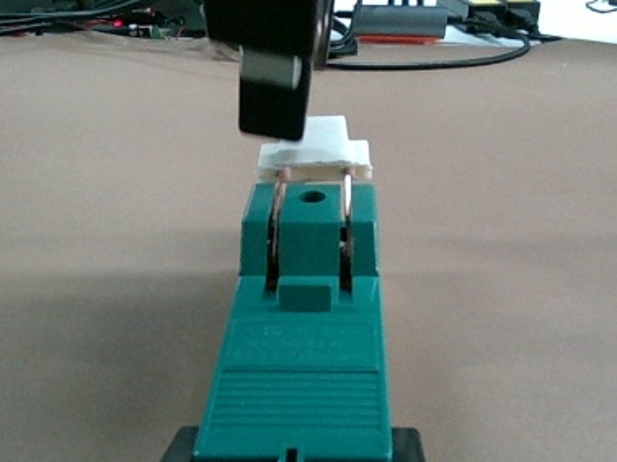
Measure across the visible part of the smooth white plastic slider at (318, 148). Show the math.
Real size ≈ 3.6 cm
Endpoints: (261, 148), (368, 148)
Size in the image = 368 − 261 = 107 px
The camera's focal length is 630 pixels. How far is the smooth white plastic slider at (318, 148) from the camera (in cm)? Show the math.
Depth = focal length × real size ÷ size in the image = 630 × 3.6 ÷ 107 = 21.2 cm
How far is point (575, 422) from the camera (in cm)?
18.1
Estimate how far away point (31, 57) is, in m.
0.54
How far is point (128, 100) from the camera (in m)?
0.45
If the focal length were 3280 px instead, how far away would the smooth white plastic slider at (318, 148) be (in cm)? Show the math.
Depth = focal length × real size ÷ size in the image = 3280 × 3.6 ÷ 107 = 110.4 cm
